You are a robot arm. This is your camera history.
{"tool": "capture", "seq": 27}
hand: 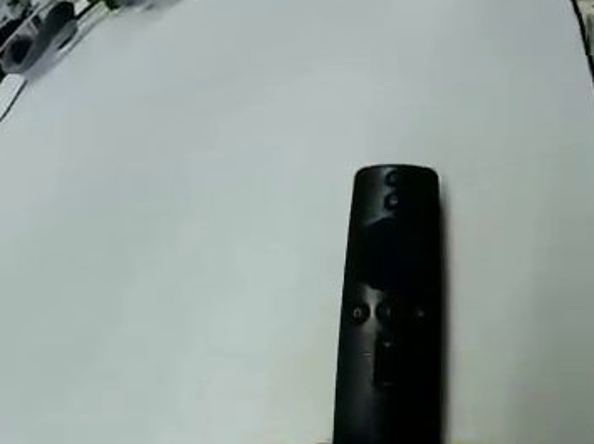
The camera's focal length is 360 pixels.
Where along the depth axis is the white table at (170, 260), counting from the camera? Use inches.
About 6.9 inches
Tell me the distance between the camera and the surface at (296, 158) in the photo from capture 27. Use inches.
About 7.2 inches
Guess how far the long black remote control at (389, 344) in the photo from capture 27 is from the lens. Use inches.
About 4.2 inches
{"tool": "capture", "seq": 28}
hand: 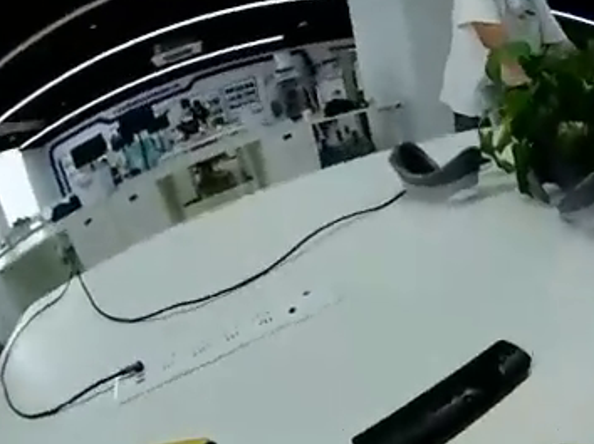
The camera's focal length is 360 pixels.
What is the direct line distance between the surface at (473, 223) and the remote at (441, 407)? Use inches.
About 13.0 inches
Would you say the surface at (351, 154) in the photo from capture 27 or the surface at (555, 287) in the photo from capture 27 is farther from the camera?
The surface at (351, 154) in the photo from capture 27
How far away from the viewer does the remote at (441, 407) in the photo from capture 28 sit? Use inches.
About 8.0 inches
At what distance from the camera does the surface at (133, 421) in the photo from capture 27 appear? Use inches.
About 5.5 inches
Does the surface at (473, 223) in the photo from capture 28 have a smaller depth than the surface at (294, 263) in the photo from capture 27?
No
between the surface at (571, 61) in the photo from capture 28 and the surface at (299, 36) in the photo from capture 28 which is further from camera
The surface at (299, 36) in the photo from capture 28
